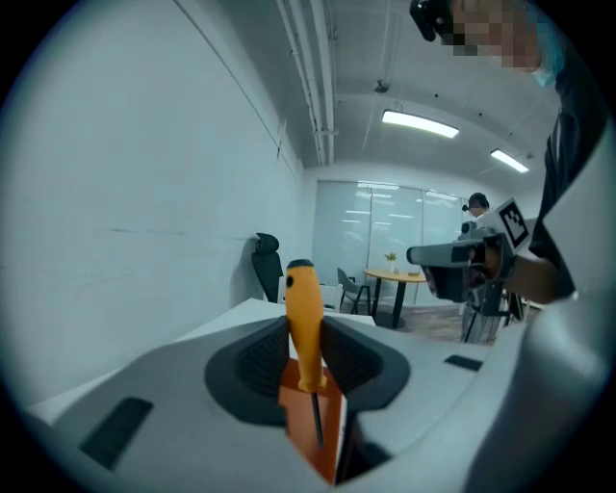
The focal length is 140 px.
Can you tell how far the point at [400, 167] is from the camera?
about 245 cm
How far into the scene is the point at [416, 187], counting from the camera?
about 241 cm
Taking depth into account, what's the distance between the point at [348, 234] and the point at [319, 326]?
about 270 cm
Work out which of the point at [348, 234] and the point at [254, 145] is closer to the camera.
the point at [254, 145]
